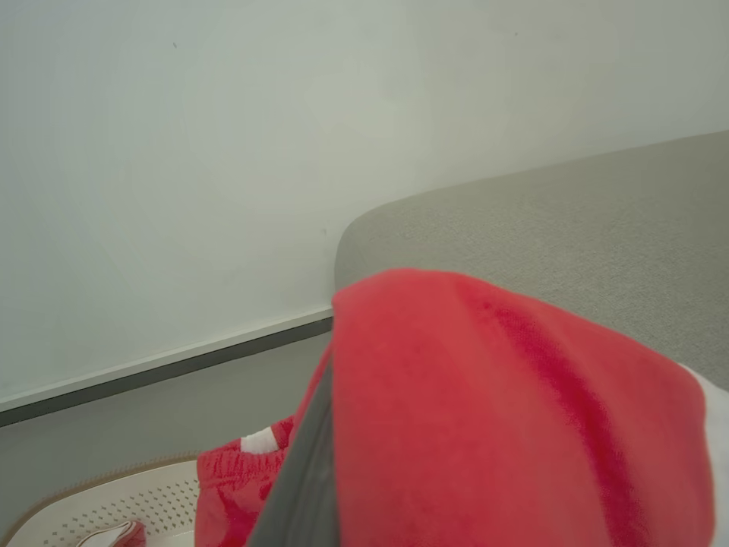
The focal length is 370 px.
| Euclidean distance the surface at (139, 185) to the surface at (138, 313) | 9.9 in |
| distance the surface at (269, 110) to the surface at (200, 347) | 19.3 in |
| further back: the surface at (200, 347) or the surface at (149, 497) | The surface at (200, 347) |
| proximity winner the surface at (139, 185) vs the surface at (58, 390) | The surface at (139, 185) |
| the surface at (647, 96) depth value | 29.5 in |
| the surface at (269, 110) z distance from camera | 24.5 in |
